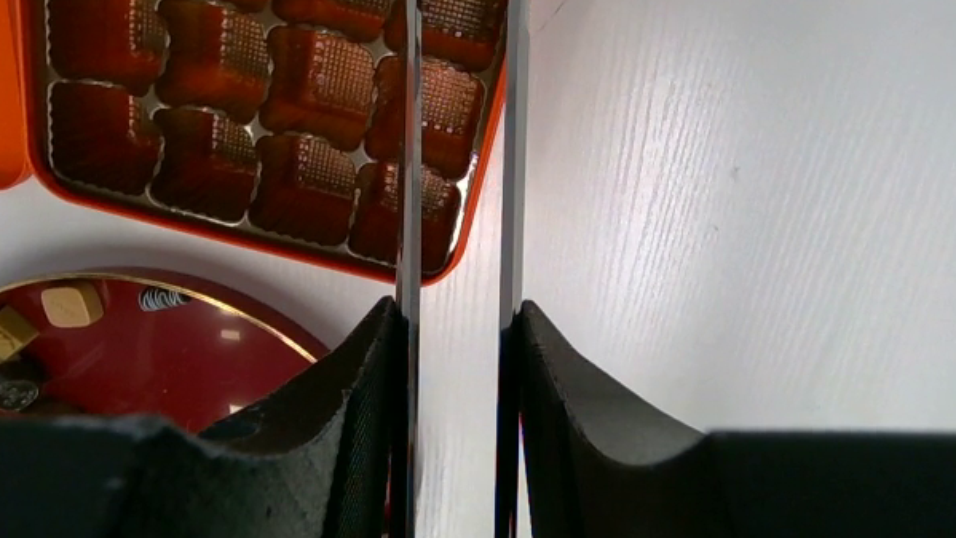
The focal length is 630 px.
fingertips—the orange moulded tray seen at <206, 19> distance?
18.1 centimetres.

